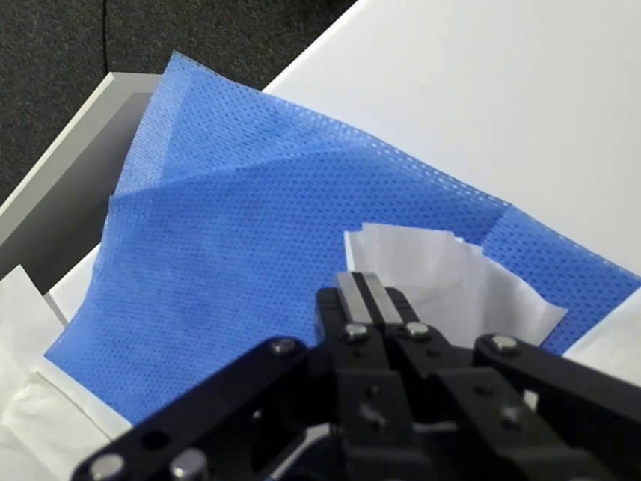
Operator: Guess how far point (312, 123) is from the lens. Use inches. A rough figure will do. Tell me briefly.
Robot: Point (312, 123) lies at roughly 10 inches from the camera.
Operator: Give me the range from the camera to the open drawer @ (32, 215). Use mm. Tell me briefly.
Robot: The z-distance from the camera to the open drawer @ (32, 215) is 449 millimetres.
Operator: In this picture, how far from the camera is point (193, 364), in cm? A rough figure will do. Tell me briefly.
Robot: The distance between the lens and point (193, 364) is 32 centimetres.
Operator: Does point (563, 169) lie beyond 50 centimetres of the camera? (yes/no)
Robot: no
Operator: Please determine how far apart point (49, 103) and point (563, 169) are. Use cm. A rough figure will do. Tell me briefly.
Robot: Taking depth into account, point (49, 103) and point (563, 169) are 152 centimetres apart.
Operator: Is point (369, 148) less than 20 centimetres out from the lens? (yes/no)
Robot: no
